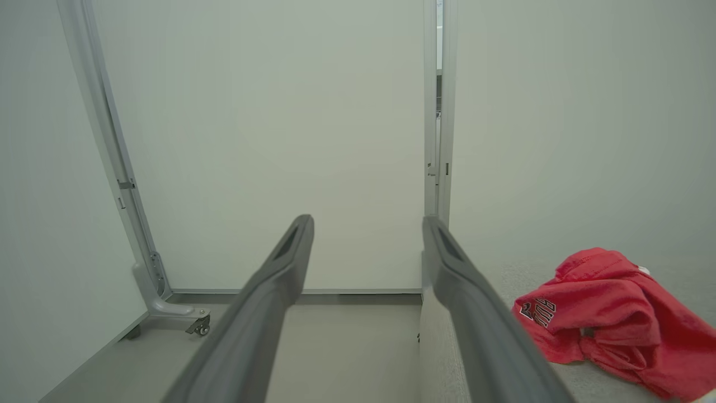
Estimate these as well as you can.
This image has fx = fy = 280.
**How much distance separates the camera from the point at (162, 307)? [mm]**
882 mm or so.

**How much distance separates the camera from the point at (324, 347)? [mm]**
805 mm or so.

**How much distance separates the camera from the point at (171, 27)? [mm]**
760 mm or so.

